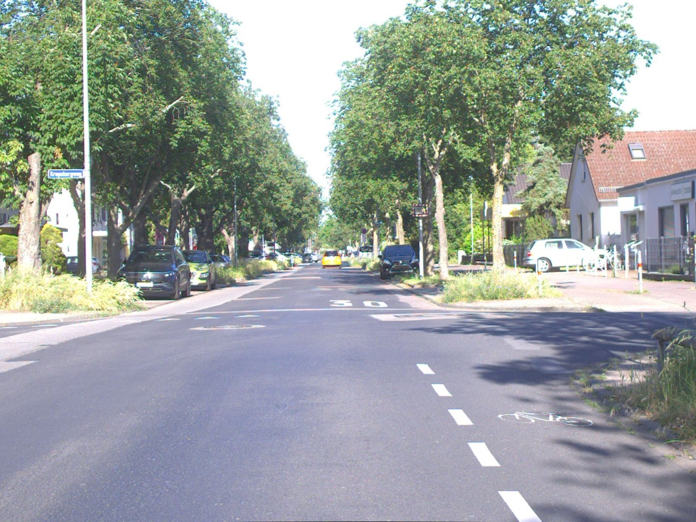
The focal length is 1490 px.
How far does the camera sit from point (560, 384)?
15.0 metres

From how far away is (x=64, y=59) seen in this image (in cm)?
3812

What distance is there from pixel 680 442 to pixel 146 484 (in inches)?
163

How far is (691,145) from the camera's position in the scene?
70.7 m

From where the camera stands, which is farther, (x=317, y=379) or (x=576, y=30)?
(x=576, y=30)

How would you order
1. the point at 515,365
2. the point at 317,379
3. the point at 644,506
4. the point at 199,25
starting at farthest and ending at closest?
the point at 199,25 > the point at 515,365 > the point at 317,379 > the point at 644,506

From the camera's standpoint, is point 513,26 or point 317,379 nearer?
point 317,379

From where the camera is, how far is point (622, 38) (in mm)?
33101

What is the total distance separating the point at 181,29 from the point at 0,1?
6.72 metres

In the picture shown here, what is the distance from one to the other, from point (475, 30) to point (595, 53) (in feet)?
8.94

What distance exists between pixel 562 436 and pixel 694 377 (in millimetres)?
1862

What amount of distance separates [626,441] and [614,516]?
313cm

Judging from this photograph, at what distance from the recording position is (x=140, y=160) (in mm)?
53753

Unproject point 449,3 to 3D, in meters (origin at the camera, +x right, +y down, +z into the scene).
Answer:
(2.46, -6.20, 36.05)

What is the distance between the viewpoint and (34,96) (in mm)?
37790

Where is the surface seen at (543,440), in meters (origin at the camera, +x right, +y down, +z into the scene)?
(1.44, 1.31, 10.98)

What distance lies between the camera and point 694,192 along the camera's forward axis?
2064 inches

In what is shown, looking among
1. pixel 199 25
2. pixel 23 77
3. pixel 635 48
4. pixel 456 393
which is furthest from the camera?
pixel 199 25

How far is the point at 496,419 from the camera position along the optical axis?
479 inches

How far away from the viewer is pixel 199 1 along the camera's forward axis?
47.9 metres

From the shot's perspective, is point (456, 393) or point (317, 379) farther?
point (317, 379)

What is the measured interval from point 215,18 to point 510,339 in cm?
2916

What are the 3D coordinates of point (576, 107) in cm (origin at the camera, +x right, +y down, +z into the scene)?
(522, -348, 3401)
